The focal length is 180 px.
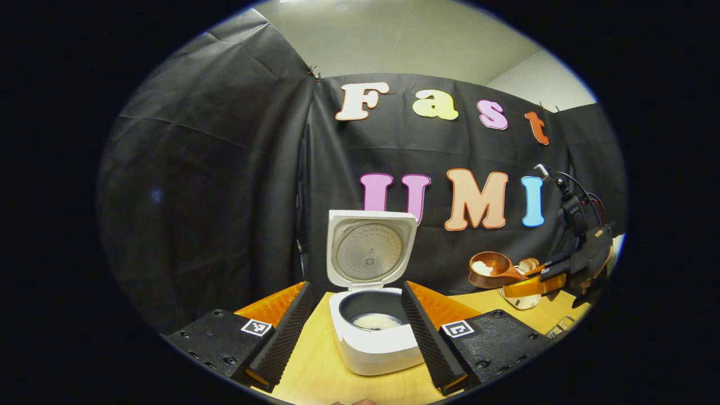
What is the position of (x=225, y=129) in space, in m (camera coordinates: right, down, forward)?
(-0.367, -0.235, 0.347)

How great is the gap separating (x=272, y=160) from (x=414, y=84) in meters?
0.87

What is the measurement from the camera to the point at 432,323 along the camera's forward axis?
73 mm

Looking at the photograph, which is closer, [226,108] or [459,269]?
[226,108]

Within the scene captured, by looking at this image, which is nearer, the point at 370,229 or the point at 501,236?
the point at 370,229

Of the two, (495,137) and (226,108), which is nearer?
(226,108)

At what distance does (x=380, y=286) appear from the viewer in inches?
19.30

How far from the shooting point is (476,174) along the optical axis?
2.282ft

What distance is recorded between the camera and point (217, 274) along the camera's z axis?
34.5 cm

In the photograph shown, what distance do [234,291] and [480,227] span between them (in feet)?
3.33

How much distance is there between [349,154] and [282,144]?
32.3cm

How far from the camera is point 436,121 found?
2.406 ft

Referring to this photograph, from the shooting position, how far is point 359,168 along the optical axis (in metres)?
0.83

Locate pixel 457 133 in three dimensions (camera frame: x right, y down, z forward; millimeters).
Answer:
(471, -394, 713)

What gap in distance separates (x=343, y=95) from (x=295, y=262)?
1022 millimetres

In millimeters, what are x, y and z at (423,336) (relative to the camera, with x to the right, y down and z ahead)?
(36, 83, 70)

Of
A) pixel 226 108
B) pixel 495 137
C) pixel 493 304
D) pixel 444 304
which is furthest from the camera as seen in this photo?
pixel 495 137

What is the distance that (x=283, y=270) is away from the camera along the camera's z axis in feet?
2.18

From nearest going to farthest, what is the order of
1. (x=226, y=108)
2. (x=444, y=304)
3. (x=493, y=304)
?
(x=444, y=304)
(x=226, y=108)
(x=493, y=304)

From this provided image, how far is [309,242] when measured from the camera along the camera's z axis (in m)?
0.80

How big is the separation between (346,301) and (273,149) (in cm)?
64.9

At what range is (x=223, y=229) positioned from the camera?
0.40m

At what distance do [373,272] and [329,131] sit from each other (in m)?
0.76
